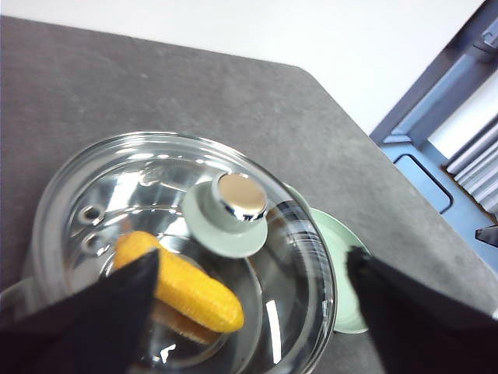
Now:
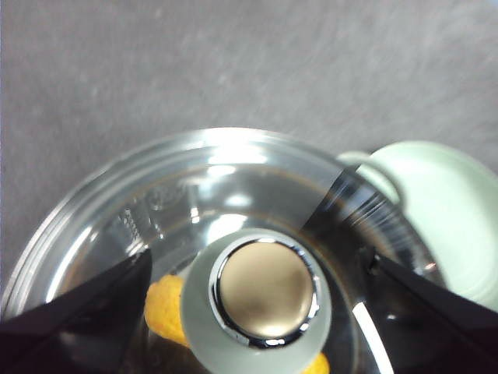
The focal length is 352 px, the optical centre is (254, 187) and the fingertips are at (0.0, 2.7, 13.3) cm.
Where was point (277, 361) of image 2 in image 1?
[236, 240]
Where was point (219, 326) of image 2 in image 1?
[214, 201]
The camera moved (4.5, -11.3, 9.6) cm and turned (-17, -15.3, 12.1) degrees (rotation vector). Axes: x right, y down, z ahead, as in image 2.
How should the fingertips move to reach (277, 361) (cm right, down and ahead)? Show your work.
Same point in image 1: (236, 240)
Lens distortion: small
With the camera's turn undone = (236, 240) rotated by (17, 15.3, -12.1) degrees = (332, 127)
Shift in y = 127 - 361 = -234 px
Pixels from centre = 127 - 187 = -60 px
Depth = (focal length * move down - pixels from centre * move ahead) / shift = (352 * (-11.3) - (-60) * 9.6) / (-234) = (-3977.6 - (-576)) / (-234) = -3401.6 / (-234) = 14.5 cm
Right of the camera = (x - centre x) * depth / focal length = (277 - 254) * 14.5 / 352 = 0.9 cm
Down from the camera = (y - centre y) * depth / focal length = (361 - 187) * 14.5 / 352 = 7.2 cm
Offset = (right, down, depth) - fingertips = (0.9, 7.2, 14.5) - (0.0, 2.7, 13.3) = (0.9, 4.5, 1.2) cm
Between the fingers? no
